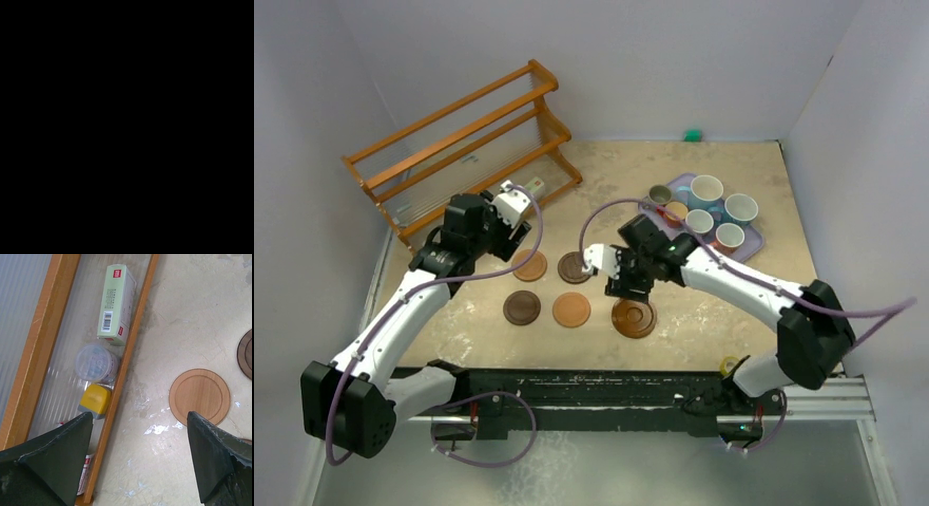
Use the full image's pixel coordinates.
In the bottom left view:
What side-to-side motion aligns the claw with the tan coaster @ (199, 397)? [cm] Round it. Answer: 8 centimeters right.
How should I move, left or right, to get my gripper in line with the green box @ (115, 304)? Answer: Left.
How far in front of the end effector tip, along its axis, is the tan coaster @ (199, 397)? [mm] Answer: Approximately 106 millimeters.
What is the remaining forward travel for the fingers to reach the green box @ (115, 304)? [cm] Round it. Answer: Approximately 21 centimeters.
